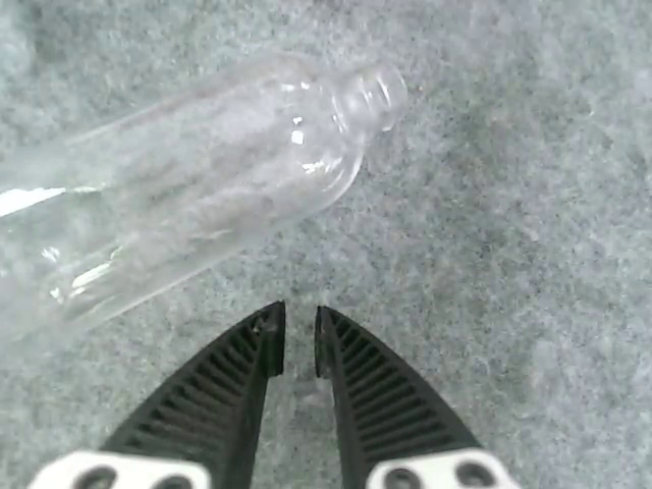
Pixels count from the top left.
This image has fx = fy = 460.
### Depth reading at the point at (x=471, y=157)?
I'd estimate 150 millimeters.

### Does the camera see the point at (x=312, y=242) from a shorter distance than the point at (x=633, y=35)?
Yes

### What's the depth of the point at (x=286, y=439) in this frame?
About 133 millimeters from the camera.

